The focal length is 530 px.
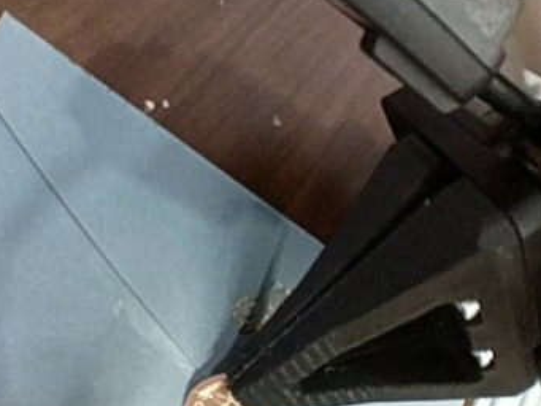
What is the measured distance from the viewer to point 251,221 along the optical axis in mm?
154

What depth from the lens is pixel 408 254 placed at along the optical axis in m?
0.11

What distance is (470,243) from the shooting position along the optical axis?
100 mm

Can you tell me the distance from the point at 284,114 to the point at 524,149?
80 mm

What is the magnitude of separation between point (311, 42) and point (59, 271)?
0.379 feet

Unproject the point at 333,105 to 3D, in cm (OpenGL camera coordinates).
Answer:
(2.2, 3.4, -18.4)

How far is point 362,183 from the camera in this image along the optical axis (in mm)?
187

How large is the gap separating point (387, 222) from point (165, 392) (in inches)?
2.78

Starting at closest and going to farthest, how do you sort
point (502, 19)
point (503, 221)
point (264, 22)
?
point (502, 19)
point (503, 221)
point (264, 22)

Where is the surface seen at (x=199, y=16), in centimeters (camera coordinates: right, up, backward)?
(-2.1, 5.6, -15.3)

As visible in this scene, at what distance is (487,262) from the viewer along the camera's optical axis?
99 mm

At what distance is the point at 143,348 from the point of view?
0.13 m

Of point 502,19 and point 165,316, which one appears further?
point 165,316

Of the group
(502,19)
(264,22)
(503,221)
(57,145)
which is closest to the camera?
(502,19)

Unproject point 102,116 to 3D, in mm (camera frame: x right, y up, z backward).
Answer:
(-43, 22, -130)

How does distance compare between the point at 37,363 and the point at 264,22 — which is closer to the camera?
the point at 37,363

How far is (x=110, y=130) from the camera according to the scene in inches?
5.14

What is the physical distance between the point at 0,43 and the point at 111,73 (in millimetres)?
31

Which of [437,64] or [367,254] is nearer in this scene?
[437,64]

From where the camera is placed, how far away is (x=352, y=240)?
0.413 ft

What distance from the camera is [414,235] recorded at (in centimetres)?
11.2

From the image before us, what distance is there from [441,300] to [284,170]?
0.07 meters
